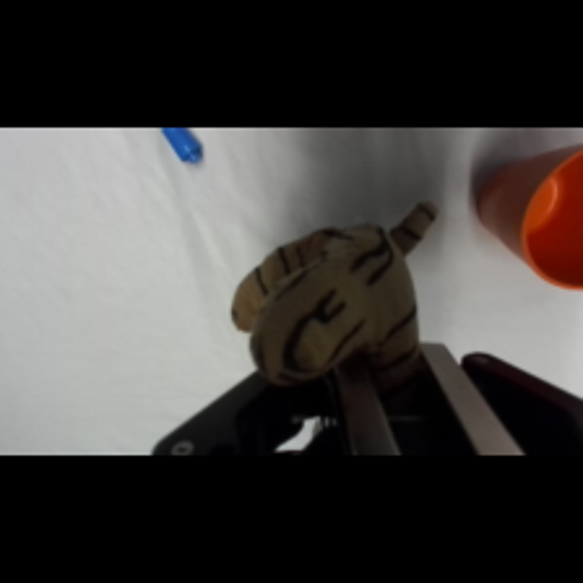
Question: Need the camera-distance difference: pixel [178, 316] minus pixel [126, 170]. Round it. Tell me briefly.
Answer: 5 centimetres behind.

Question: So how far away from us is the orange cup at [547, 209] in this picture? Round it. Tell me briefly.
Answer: Roughly 23 centimetres.

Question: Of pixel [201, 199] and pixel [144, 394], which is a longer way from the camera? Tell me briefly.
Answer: The more distant is pixel [144, 394].

